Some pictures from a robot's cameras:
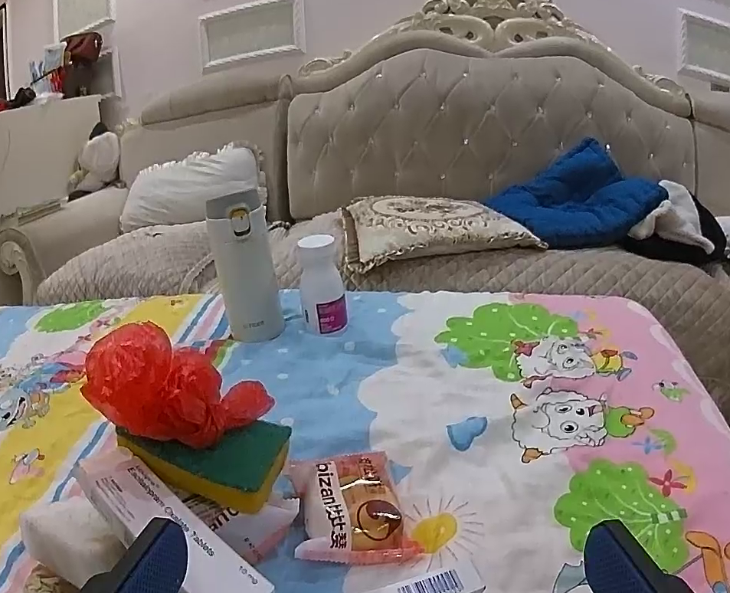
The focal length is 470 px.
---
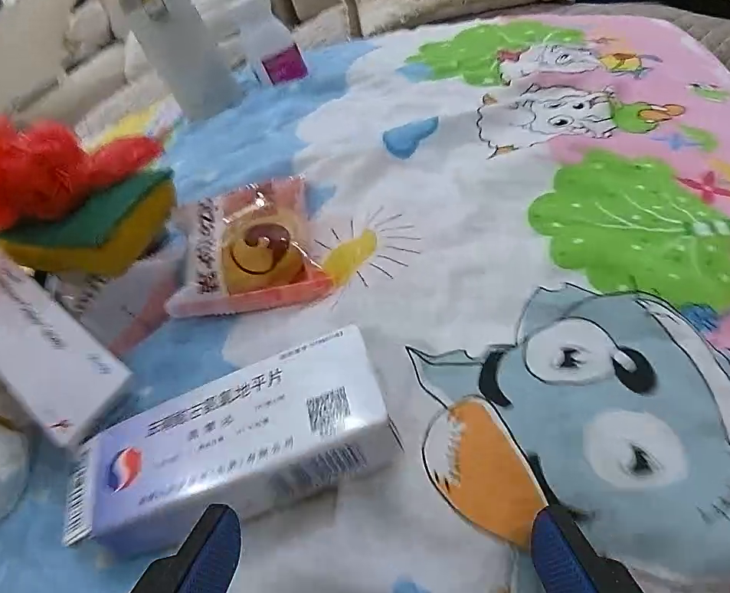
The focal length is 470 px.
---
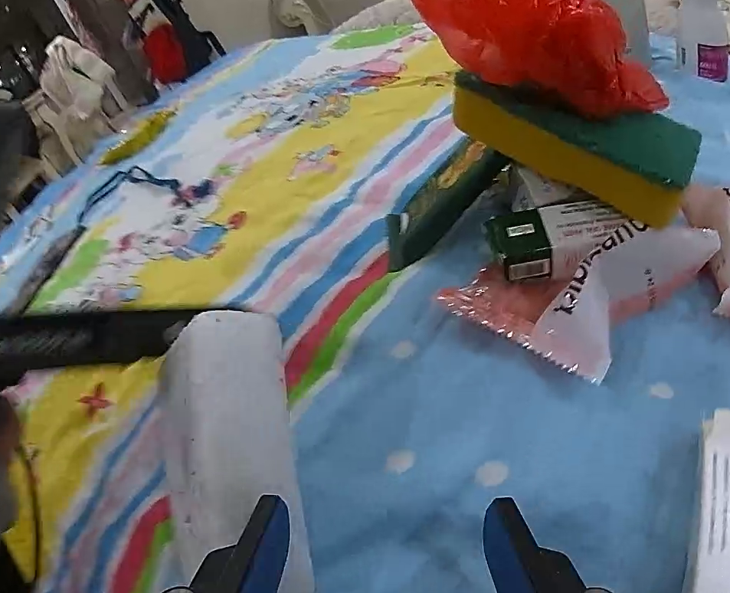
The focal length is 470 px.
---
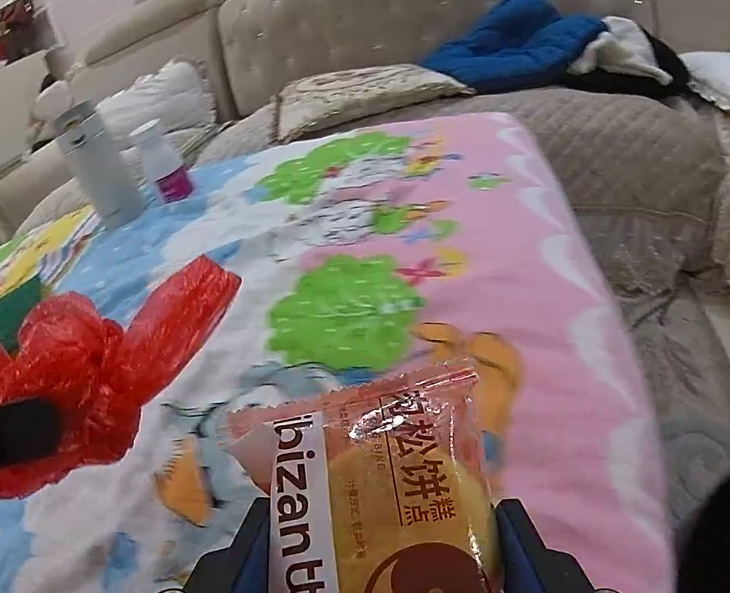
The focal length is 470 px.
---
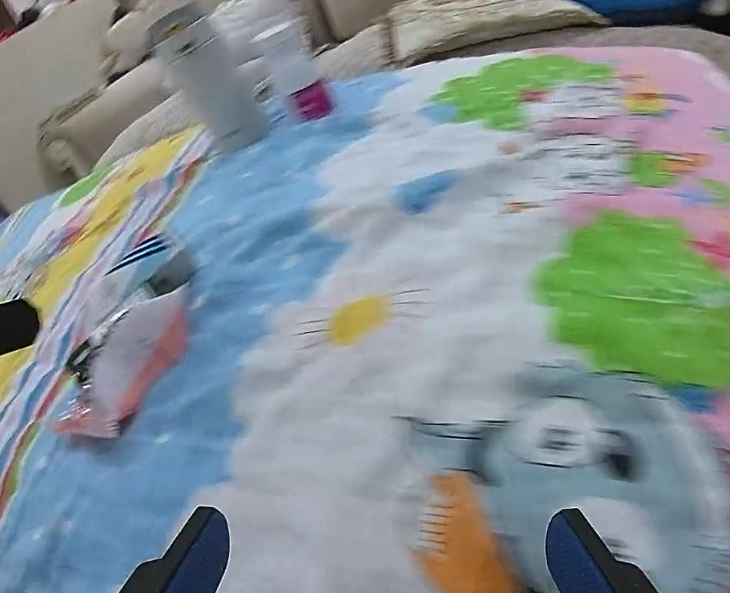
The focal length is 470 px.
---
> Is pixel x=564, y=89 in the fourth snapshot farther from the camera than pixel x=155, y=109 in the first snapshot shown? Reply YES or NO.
NO
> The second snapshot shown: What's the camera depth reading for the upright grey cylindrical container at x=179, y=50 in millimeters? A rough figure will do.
approximately 387 mm
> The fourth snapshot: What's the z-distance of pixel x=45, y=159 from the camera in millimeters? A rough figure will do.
approximately 1631 mm
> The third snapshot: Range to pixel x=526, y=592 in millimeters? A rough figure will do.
approximately 71 mm
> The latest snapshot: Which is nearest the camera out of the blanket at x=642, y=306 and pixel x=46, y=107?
the blanket at x=642, y=306
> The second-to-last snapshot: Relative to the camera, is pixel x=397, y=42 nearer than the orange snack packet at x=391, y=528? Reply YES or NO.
NO
